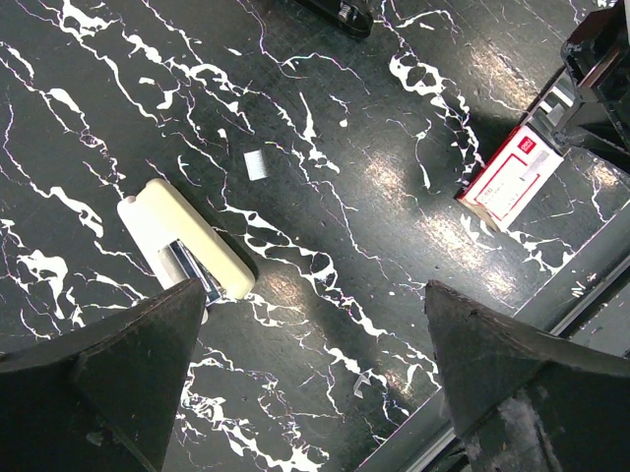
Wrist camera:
Question: Can I get the width of the cream stapler?
Answer: Around 5 cm.

Question: How long is the box from one end to the other?
Answer: Around 7 cm.

Question: What's the overall length of the cream stapler?
Answer: Around 10 cm.

Question: the box how wide
Answer: Around 4 cm.

Question: Depth reading at the box?
Answer: Around 27 cm.

Question: Please report the distance between the lens and the cream stapler.
Answer: Around 27 cm.

